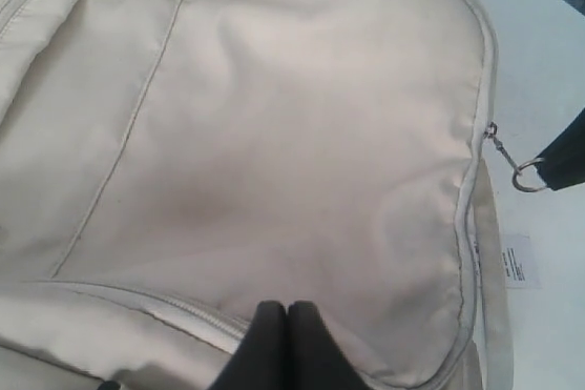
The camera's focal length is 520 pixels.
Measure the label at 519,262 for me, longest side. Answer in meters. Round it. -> 0.05
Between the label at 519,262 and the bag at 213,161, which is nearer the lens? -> bag
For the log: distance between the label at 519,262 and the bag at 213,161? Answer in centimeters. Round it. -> 30
